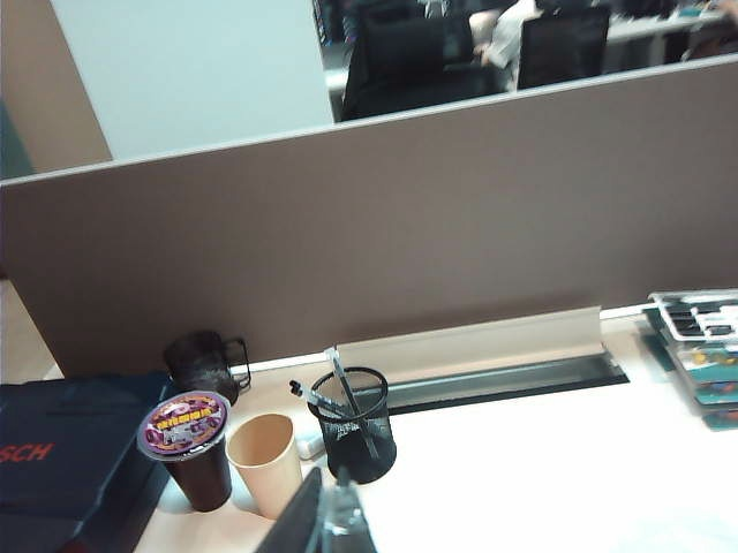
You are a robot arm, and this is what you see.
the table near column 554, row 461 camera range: 575 millimeters.
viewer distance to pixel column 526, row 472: 567 millimeters.
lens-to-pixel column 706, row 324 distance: 625 millimeters.
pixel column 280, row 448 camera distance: 574 millimeters.
